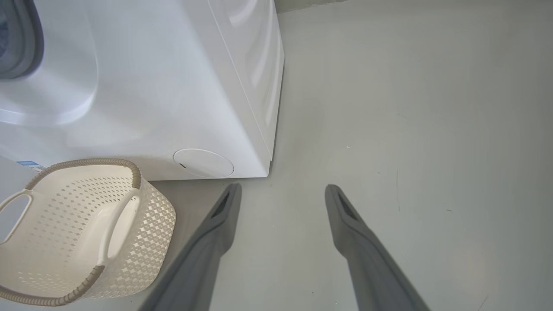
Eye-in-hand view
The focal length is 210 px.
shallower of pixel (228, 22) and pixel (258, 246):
pixel (228, 22)
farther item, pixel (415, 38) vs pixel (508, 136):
pixel (415, 38)
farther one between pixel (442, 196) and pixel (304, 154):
pixel (304, 154)
